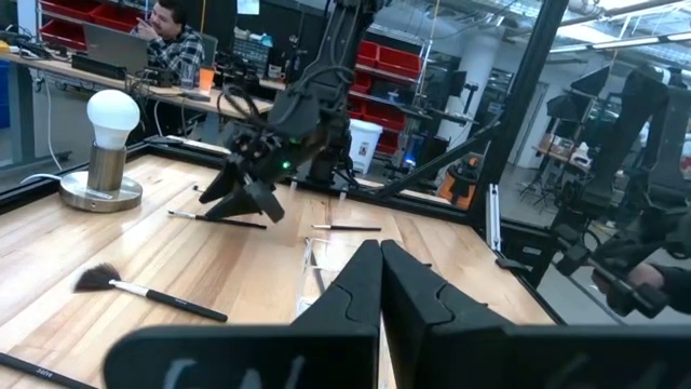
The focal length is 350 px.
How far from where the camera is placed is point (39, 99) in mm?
2486

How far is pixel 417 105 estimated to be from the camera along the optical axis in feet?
12.69

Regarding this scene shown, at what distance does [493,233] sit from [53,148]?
315.0 centimetres

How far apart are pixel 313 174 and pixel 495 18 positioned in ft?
14.87

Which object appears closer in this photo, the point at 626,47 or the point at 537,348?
the point at 537,348

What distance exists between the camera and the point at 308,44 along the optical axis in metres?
4.26

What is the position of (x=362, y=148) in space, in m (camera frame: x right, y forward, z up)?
(0.163, 4.088, 0.572)

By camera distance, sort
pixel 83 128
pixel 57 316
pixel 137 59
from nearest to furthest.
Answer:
pixel 57 316 < pixel 137 59 < pixel 83 128

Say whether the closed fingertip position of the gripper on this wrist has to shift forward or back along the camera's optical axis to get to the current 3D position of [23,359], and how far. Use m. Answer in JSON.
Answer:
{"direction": "forward", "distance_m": 0.144}

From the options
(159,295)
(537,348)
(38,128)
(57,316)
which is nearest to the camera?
(537,348)

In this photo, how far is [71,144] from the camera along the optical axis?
2715 mm

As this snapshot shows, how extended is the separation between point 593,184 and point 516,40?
168.45 inches

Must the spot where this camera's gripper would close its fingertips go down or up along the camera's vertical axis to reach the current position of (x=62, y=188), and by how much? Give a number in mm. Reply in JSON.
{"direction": "up", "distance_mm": 31}

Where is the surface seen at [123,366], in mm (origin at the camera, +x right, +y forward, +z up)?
(-23, 35, -17)

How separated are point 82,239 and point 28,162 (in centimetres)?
270.1

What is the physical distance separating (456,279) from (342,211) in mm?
254

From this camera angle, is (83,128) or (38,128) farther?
(83,128)

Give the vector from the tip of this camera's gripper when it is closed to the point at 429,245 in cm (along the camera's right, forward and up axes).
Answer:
(13.7, 52.7, -6.8)

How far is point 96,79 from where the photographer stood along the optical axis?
5.828ft

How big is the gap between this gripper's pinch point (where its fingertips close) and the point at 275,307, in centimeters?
29.8

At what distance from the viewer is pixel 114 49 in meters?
2.02

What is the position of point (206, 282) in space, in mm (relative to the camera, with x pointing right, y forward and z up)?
(-157, 386, -94)

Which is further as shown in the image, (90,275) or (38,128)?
(38,128)

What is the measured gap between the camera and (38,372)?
24.8 centimetres

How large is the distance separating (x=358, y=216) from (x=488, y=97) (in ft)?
13.88

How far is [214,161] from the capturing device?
74.0cm

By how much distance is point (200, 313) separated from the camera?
0.34 meters
